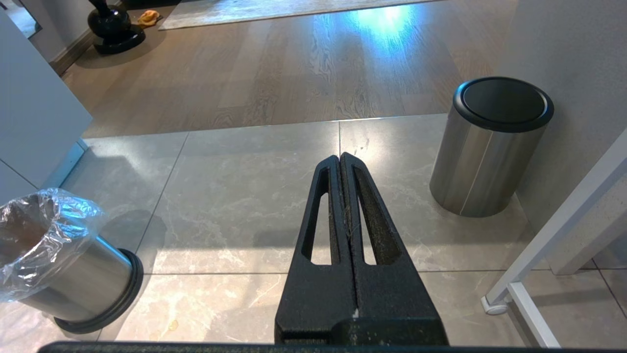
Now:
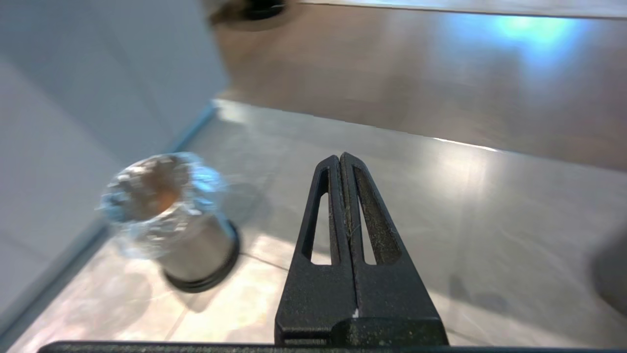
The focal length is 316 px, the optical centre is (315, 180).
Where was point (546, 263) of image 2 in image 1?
[404, 196]
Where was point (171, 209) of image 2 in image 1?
[38, 244]
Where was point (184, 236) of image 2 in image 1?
[59, 267]
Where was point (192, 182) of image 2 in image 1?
[57, 214]
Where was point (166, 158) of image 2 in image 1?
[27, 199]
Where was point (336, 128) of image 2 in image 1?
[215, 136]
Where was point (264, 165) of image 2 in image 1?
[151, 187]
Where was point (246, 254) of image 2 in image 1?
[147, 273]
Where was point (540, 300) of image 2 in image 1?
[403, 224]
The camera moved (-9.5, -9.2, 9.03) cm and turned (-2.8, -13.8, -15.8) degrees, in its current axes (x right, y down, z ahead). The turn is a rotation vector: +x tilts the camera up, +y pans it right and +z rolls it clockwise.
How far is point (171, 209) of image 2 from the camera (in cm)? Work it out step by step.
Match in image 1: (38, 244)
Lens distortion: small
With the camera's turn undone = (38, 244) rotated by (2.8, 13.8, 15.8) degrees = (147, 164)
Shift in y = 164 - 209 = -45 px
Pixels from centre = 164 - 180 = -16 px
Depth = (focal length * move down - pixels from centre * move ahead) / shift = (316 * (-9.2) - (-16) * 9.03) / (-45) = (-2907.2 - (-144.48)) / (-45) = -2762.72 / (-45) = 61.4 cm
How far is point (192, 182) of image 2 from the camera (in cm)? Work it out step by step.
Match in image 1: (57, 214)
Lens distortion: small
With the camera's turn undone = (57, 214) rotated by (2.8, 13.8, 15.8) degrees = (166, 143)
Shift in y = 143 - 182 = -39 px
Pixels from centre = 143 - 180 = -37 px
Depth = (focal length * move down - pixels from centre * move ahead) / shift = (316 * (-9.2) - (-37) * 9.03) / (-39) = (-2907.2 - (-334.11)) / (-39) = -2573.09 / (-39) = 66.0 cm
